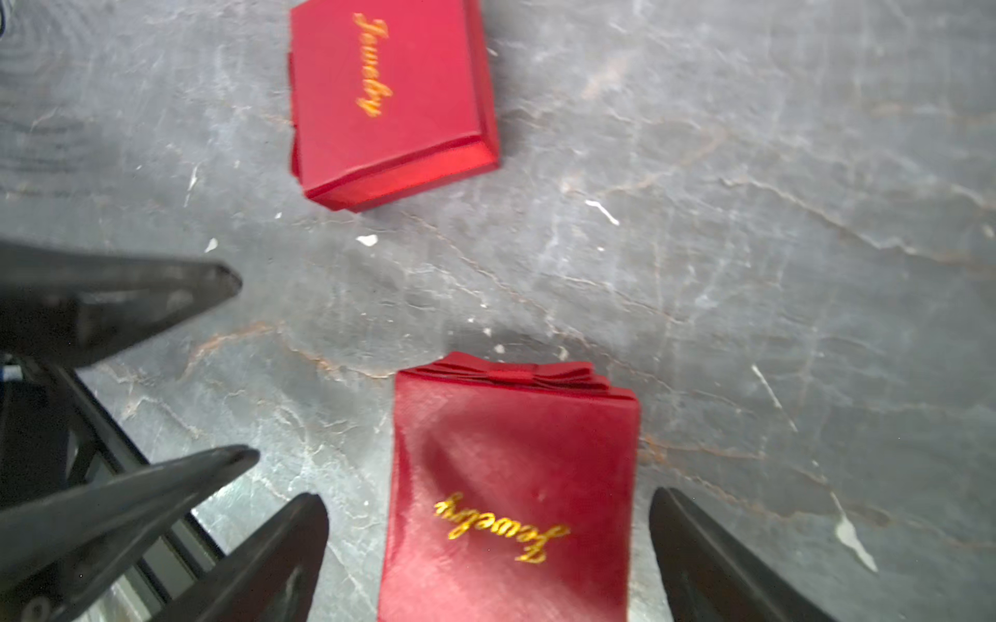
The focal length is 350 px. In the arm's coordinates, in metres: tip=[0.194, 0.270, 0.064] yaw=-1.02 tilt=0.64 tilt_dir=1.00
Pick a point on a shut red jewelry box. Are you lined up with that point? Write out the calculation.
Shut red jewelry box: at (512, 485)
Going straight down, the gripper lands at: (508, 483)
Offset right in the image ~ 0.002 m
Offset up in the image ~ -0.001 m
Image right, in the arm's axes = (cos(yaw), sin(yaw)) = (cos(-1.02), sin(-1.02)) = (0.523, -0.852)
Image up, in the arm's axes = (-sin(yaw), cos(yaw)) = (0.852, 0.523)
Move = offset right * image right + offset up * image up = 0.002 * (0.523, -0.852) + (-0.001) * (0.852, 0.523) = (0.000, -0.002) m
New position = tip + move = (0.194, 0.270) + (0.000, -0.002) = (0.194, 0.268) m
Length of the move = sqrt(0.000**2 + (-0.002)**2) = 0.002 m
Lined up (within 0.02 m)? 0.002 < 0.02, so yes
